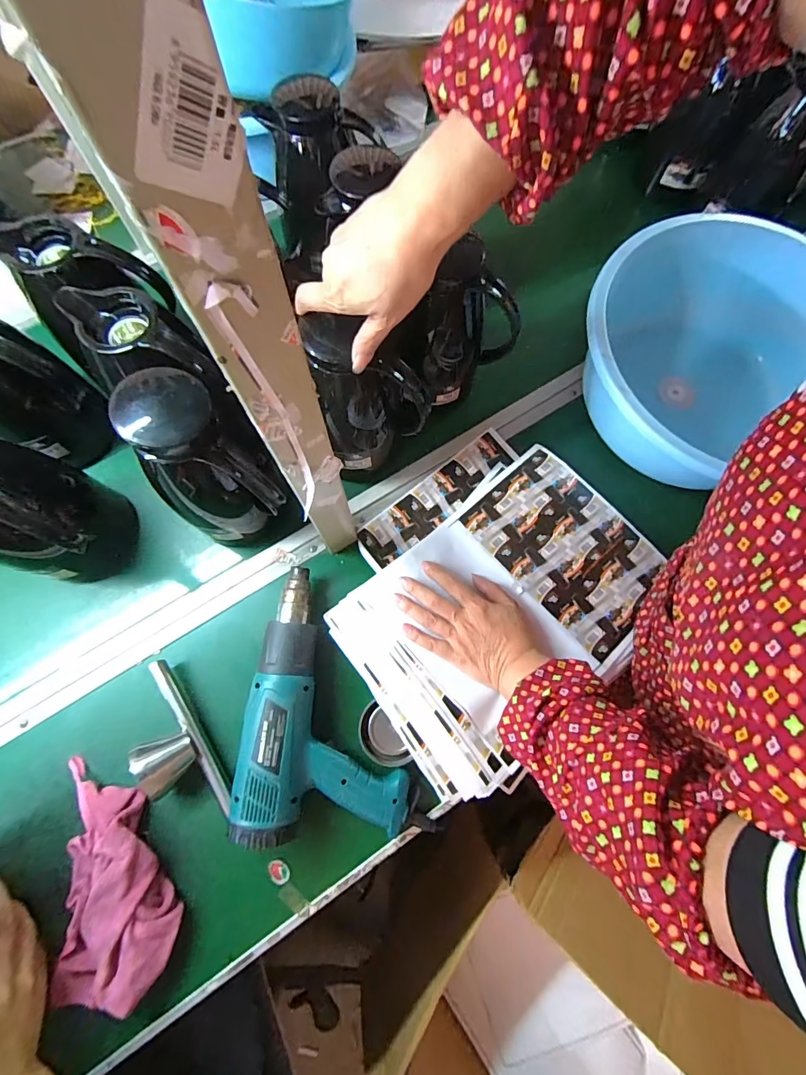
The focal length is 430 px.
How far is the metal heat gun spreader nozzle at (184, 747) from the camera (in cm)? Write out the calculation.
Endpoints: (150, 663), (225, 817)
Real size ≈ 18.7 cm
Apparent size = √((225 - 150)² + (817 - 663)²) = 171 px
Distance from the camera = focal length × real size / apparent size = 430 × 18.7 / 171 = 47.0 cm
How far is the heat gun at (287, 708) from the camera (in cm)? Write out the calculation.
Endpoints: (294, 568), (294, 827)
Real size ≈ 28.4 cm
Apparent size = 827 - 568 = 259 px
Distance from the camera = focal length × real size / apparent size = 430 × 28.4 / 259 = 47.2 cm
